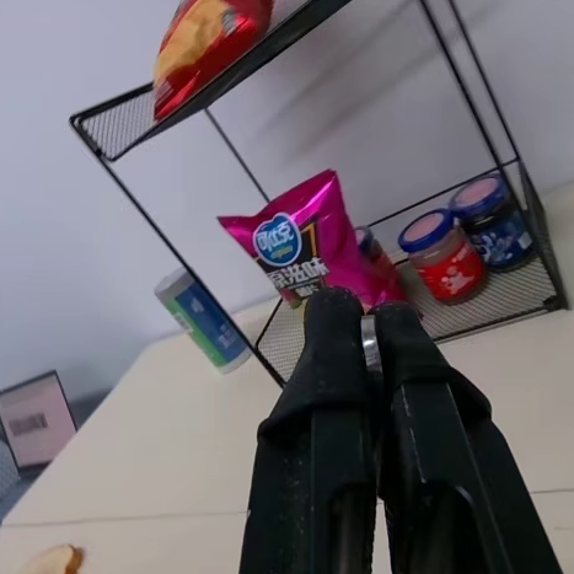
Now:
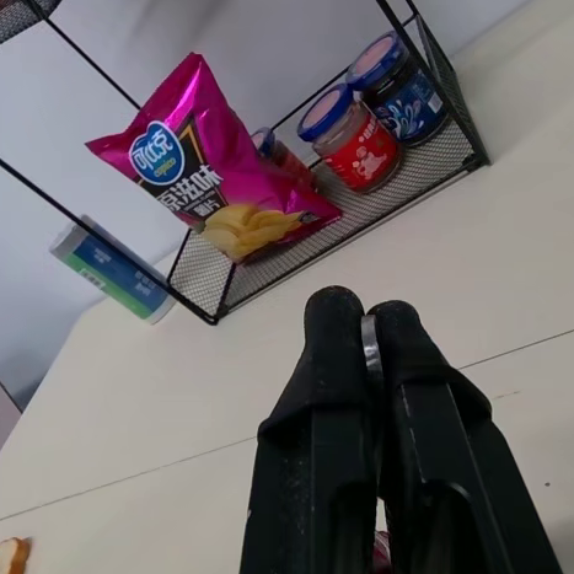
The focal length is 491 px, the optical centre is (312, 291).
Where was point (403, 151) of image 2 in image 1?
[488, 274]
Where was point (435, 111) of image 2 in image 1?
[524, 247]
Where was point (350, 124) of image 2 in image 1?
[447, 246]
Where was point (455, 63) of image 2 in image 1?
[546, 202]
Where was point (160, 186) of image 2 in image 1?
[273, 266]
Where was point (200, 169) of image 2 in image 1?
[312, 259]
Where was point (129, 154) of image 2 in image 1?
[254, 234]
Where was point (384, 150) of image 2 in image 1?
[472, 272]
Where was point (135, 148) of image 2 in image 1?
[260, 231]
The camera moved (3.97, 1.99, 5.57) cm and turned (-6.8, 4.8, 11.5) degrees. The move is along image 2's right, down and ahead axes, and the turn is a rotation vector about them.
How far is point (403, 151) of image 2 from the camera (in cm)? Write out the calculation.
In image 1: (488, 274)
Lens distortion: small
With the camera's turn undone = (488, 274) rotated by (6.8, -4.8, -11.5) degrees = (433, 186)
Disparity in y = 186 - 151 = 35 px
Pixels from centre = 186 - 291 = -105 px
Depth = (focal length · move down - pixels from centre · move ahead) / disparity = (491 · 1.99 - (-105) · 5.57) / 35 = (977.09 - (-584.85)) / 35 = 1561.94 / 35 = 44.6 cm
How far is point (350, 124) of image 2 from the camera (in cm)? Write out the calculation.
In image 1: (447, 246)
Lens distortion: small
With the camera's turn undone = (447, 246) rotated by (6.8, -4.8, -11.5) degrees = (389, 166)
Disparity in y = 166 - 124 = 42 px
Pixels from centre = 166 - 291 = -125 px
Depth = (focal length · move down - pixels from centre · move ahead) / disparity = (491 · 1.99 - (-125) · 5.57) / 42 = (977.09 - (-696.25)) / 42 = 1673.34 / 42 = 39.8 cm
